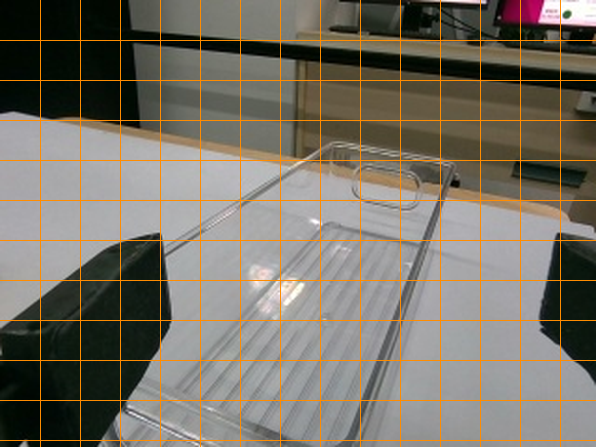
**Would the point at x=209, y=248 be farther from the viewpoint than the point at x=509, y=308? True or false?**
False.

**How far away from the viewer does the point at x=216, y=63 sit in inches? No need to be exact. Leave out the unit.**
62

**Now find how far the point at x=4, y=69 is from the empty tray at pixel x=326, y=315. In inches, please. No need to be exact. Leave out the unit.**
61

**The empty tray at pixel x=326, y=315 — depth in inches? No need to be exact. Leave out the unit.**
9

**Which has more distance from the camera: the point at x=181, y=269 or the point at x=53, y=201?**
point at x=53, y=201

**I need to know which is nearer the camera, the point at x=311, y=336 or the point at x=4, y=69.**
point at x=311, y=336

